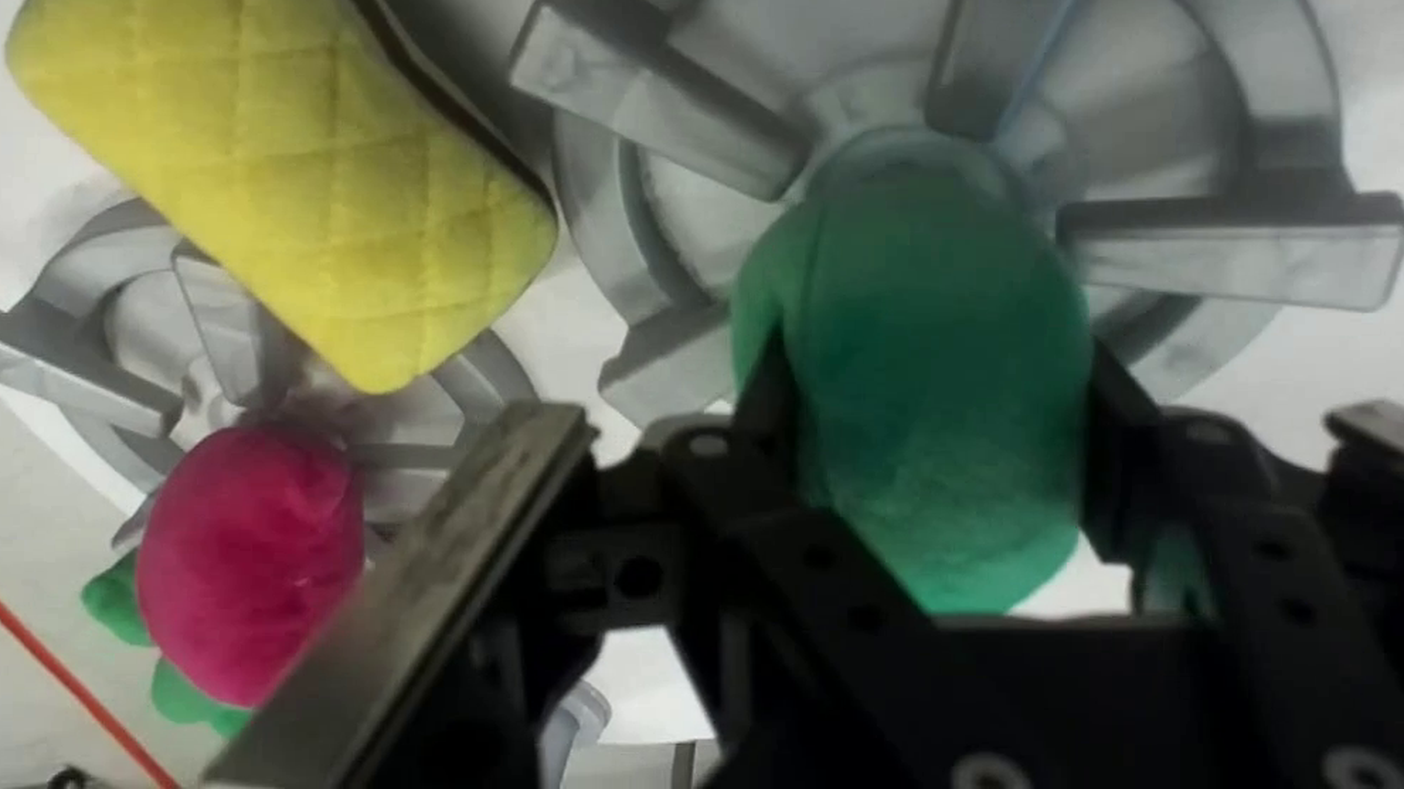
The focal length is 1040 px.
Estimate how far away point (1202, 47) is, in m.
0.161
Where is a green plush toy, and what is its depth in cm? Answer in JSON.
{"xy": [903, 276], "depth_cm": 14.4}
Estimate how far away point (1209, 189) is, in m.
0.176
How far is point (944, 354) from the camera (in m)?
0.139
